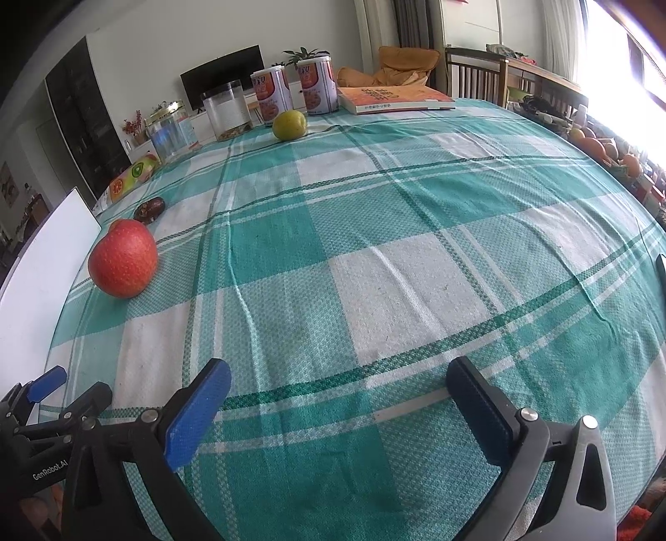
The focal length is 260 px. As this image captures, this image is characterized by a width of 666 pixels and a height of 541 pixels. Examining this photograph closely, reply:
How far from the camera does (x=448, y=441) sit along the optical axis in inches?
3.45

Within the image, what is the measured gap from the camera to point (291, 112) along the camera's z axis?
0.299 m

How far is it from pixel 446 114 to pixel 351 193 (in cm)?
32.0

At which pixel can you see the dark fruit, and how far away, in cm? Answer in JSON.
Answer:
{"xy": [150, 209], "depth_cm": 24.0}

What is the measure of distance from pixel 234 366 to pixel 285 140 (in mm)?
326

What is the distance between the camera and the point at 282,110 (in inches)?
15.12

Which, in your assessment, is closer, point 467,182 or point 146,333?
point 146,333

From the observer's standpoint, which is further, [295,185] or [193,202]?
[193,202]

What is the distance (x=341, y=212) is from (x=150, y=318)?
6.65 inches

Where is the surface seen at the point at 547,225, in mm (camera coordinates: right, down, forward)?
(176, -51, 156)

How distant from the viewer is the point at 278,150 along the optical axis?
0.306m

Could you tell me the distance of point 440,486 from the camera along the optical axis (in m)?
0.076

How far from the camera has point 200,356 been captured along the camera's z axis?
0.426ft

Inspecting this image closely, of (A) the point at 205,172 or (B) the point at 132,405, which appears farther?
(A) the point at 205,172

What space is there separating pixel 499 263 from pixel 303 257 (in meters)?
0.130

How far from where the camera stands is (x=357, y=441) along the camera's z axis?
95mm

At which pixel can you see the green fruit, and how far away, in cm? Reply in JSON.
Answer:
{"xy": [289, 124], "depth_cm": 30.1}

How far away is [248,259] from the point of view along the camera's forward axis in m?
0.175

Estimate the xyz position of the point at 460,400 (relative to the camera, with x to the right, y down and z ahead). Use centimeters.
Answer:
(5.1, 4.7, 8.9)

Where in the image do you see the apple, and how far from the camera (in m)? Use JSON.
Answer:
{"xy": [123, 259], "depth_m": 0.143}
